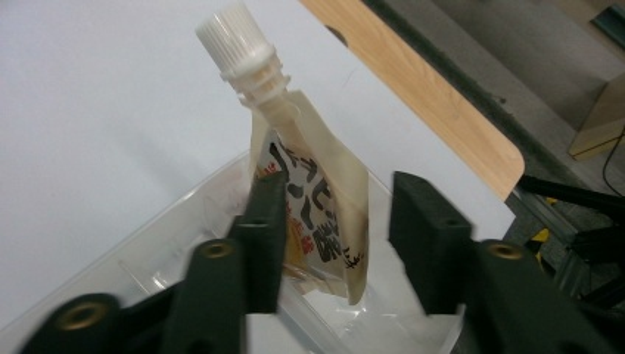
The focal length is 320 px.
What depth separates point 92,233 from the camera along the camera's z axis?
0.675ft

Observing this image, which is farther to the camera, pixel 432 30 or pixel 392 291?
pixel 432 30

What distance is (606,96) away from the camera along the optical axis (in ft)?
4.464

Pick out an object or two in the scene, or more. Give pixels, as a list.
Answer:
- beige spouted pouch (317, 185)
- clear plastic container (148, 258)

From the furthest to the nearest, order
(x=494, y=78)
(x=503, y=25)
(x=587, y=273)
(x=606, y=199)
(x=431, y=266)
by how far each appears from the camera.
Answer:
(x=503, y=25)
(x=494, y=78)
(x=587, y=273)
(x=606, y=199)
(x=431, y=266)

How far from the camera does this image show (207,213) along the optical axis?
0.749 ft

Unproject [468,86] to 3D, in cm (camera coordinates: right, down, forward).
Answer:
(61.1, -35.3, 124.6)

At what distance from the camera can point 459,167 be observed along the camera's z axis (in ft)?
0.989

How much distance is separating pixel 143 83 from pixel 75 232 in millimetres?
121

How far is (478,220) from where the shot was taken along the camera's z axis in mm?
285

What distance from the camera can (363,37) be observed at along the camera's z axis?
1.179 ft

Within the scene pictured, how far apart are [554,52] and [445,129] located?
1.580 meters

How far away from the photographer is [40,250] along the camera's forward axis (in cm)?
19.6

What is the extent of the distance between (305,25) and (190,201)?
0.206m

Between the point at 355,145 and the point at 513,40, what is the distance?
1544 mm

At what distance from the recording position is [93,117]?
233 millimetres

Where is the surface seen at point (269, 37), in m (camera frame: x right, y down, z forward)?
(-0.040, -0.131, 0.300)
